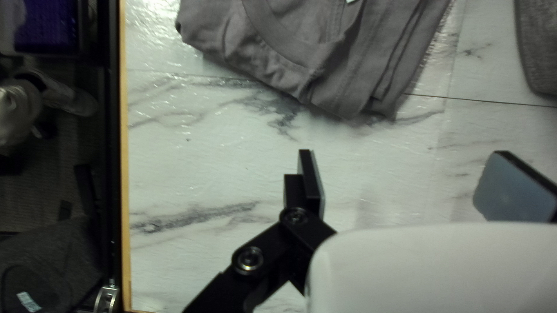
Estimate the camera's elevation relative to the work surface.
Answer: 299 mm
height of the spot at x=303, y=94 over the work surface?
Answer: 38 mm
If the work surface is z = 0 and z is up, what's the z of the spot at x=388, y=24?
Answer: 25 mm
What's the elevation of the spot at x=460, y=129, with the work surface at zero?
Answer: 0 mm
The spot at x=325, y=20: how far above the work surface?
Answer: 30 mm
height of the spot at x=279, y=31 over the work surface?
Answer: 30 mm
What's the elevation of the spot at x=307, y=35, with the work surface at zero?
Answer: 32 mm
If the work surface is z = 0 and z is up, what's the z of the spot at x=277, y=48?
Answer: 28 mm
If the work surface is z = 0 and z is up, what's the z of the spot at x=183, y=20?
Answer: 38 mm
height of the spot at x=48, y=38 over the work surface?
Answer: 0 mm
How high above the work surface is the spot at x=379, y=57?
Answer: 28 mm
